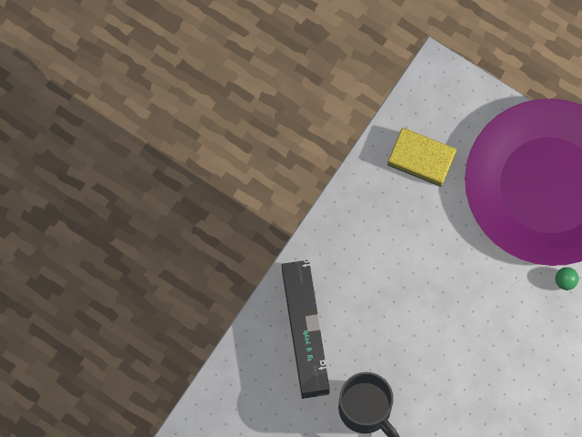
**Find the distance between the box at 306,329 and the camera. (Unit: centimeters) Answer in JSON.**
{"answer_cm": 322}

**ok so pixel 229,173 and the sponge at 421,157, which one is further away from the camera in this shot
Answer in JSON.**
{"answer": "pixel 229,173"}

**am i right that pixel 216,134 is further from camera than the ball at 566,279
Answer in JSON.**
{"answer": true}

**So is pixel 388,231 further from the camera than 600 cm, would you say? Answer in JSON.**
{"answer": false}

